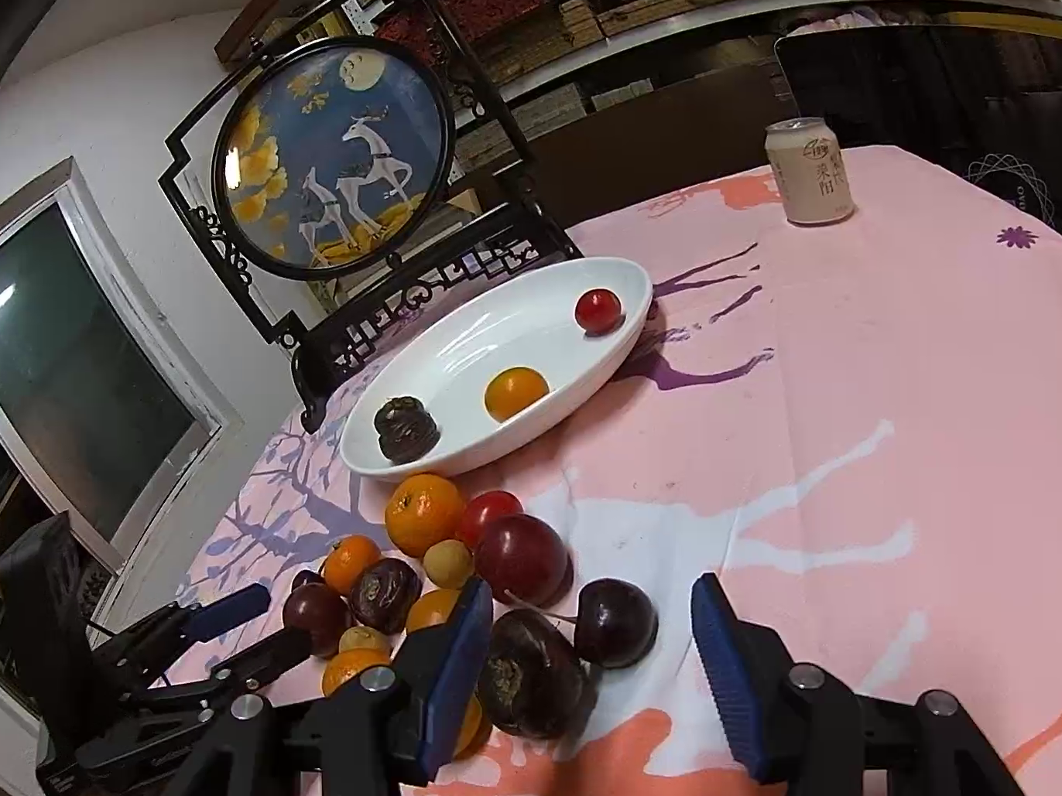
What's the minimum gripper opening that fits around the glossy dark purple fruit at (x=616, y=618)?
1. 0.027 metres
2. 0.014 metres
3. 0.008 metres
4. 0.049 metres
1.
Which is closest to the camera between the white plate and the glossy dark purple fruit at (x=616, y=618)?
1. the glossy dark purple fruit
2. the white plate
1.
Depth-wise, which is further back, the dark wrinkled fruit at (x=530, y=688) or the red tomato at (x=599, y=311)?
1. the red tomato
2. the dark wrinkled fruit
1.
